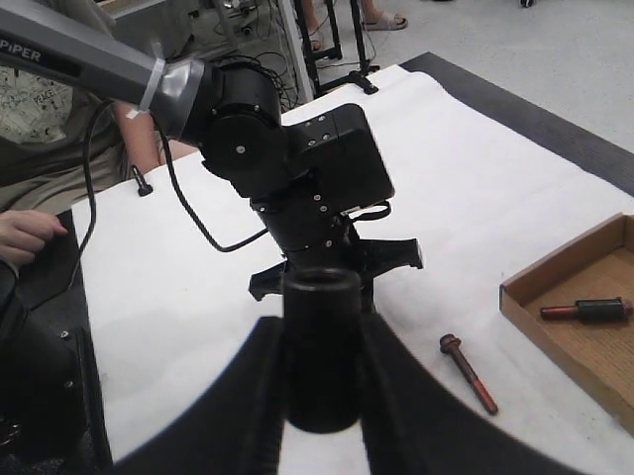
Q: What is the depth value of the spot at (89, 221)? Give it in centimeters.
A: Roughly 73.4 centimeters
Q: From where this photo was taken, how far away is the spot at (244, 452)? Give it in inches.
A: Roughly 2.5 inches
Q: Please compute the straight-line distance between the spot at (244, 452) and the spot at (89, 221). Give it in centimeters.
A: Roughly 74.8 centimeters
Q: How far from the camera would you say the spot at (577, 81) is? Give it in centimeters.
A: Roughly 200.4 centimeters
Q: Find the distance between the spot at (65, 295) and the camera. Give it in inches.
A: Roughly 24.6 inches
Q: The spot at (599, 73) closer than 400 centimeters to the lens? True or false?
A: True
